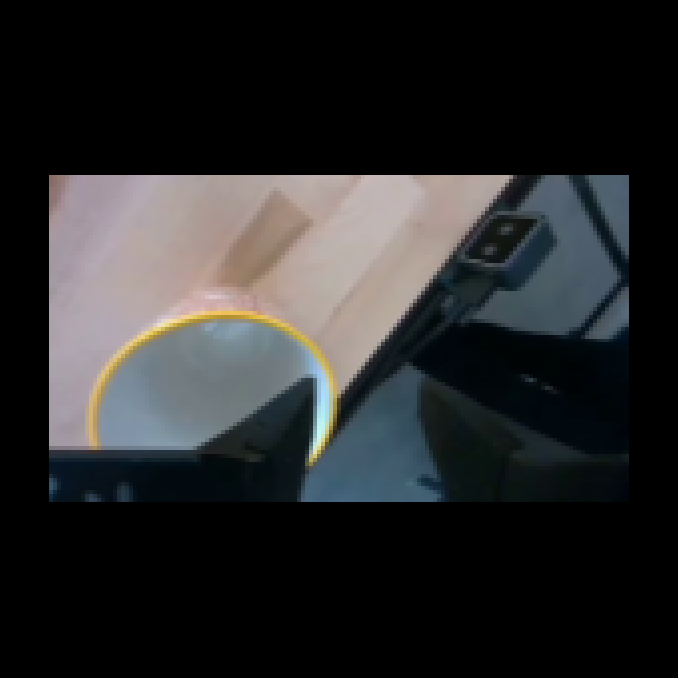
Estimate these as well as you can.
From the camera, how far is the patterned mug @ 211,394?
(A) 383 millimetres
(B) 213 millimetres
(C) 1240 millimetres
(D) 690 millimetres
(B) 213 millimetres
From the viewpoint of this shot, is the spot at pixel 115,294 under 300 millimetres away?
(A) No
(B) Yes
(B) Yes
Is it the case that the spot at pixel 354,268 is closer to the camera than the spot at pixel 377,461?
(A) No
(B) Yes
(B) Yes
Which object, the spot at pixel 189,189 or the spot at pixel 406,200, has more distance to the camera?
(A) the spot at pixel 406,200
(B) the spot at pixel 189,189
(A) the spot at pixel 406,200
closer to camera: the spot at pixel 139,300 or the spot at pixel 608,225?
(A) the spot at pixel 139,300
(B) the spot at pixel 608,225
(A) the spot at pixel 139,300
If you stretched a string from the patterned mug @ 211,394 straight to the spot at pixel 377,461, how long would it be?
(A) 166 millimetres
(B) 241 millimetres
(A) 166 millimetres
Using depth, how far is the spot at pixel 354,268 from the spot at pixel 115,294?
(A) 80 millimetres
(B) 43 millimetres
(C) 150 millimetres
(C) 150 millimetres
